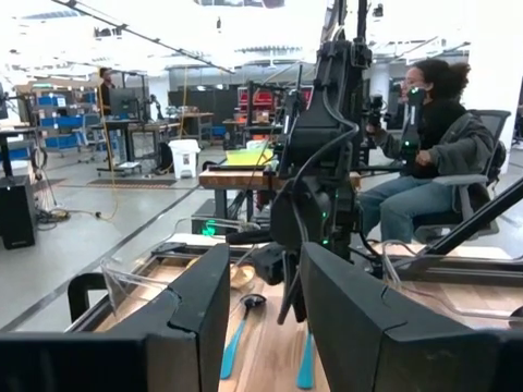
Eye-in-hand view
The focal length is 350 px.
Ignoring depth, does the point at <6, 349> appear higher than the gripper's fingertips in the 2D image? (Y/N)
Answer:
N
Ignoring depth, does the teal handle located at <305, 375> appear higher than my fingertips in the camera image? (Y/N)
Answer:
N
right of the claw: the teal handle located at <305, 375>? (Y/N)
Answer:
Y
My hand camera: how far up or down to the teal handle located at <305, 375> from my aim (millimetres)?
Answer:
down by 292 mm
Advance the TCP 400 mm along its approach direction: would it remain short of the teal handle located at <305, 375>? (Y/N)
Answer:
N
